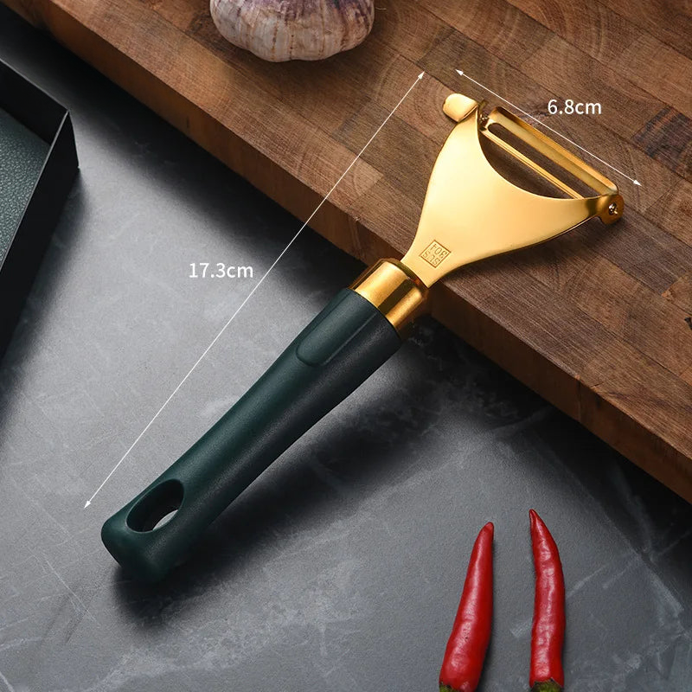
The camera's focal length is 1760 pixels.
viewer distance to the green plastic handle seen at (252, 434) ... 0.503 meters
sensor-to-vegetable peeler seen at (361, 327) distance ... 0.511 meters
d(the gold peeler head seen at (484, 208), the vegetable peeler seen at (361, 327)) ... 0.055 meters
